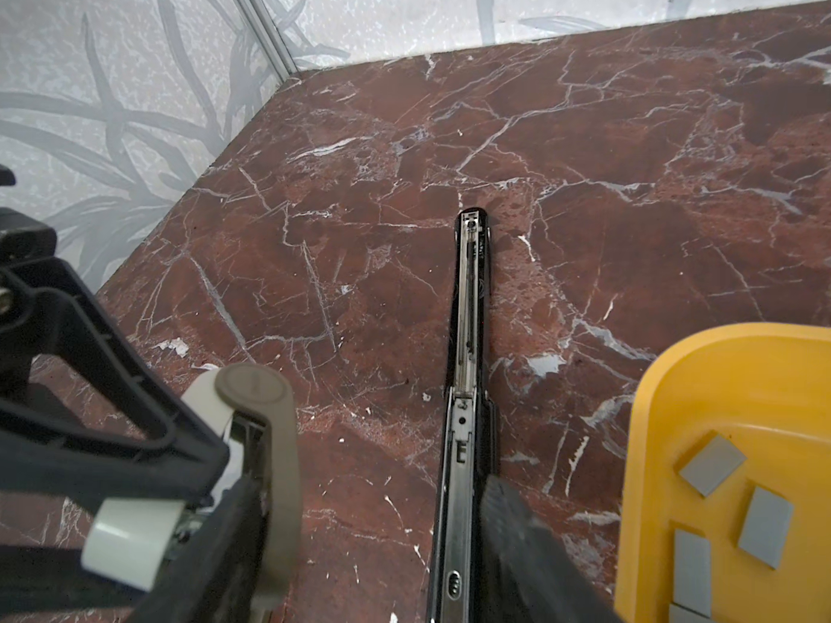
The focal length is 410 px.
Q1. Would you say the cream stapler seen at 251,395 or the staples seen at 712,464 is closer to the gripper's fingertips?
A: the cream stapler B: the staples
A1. A

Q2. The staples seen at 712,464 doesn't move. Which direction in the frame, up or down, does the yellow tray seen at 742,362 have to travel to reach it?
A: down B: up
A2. A

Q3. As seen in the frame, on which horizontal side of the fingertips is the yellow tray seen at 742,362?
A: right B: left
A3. A

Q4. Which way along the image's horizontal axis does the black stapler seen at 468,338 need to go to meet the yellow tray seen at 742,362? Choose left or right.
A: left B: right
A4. B

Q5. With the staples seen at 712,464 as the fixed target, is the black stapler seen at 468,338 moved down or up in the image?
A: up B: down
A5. B

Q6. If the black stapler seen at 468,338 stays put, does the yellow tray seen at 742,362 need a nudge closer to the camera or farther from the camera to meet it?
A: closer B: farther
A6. B

